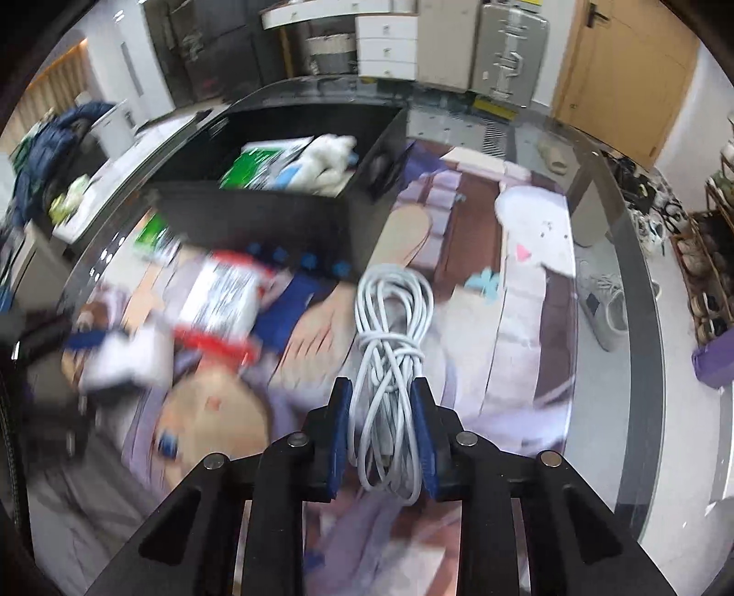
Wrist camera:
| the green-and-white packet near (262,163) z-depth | 0.187 m |
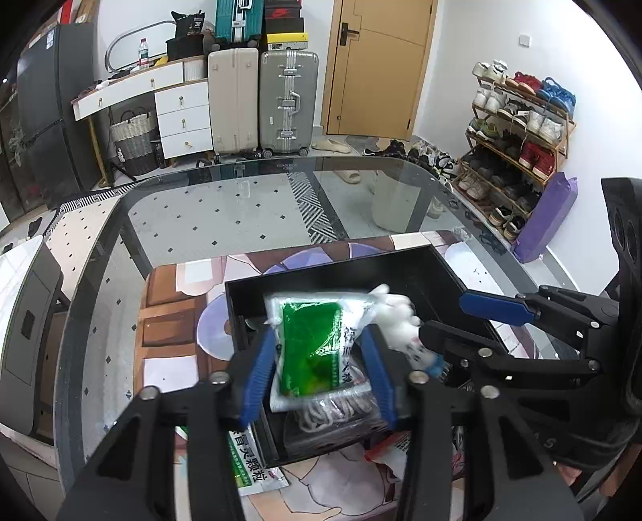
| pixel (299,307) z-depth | 0.145 m |
